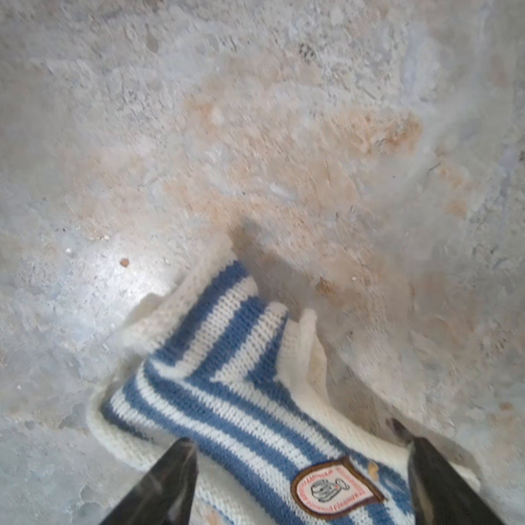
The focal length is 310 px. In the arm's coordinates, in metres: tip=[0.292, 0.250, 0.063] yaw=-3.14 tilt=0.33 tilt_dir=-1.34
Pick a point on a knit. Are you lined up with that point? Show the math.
Knit: at (226, 384)
Spot straight below the gripper: (297, 410)
Offset right in the image: about -0.026 m
Offset up in the image: about 0.010 m
Image right, in the arm's axes = (cos(yaw), sin(yaw)) = (cos(-3.14), sin(-3.14)) = (-1.000, -0.002)
Image up, in the arm's axes = (-sin(yaw), cos(yaw)) = (0.002, -1.000)
Move = offset right * image right + offset up * image up = -0.026 * (-1.000, -0.002) + 0.010 * (0.002, -1.000) = (0.026, -0.010) m
Goal = tip + move = (0.292, 0.250) + (0.026, -0.010) = (0.318, 0.240) m
Length of the move = sqrt(0.026^2 + (-0.010)^2) = 0.028 m
Lined up (within 0.02 m)? 0.028 >= 0.02, so no
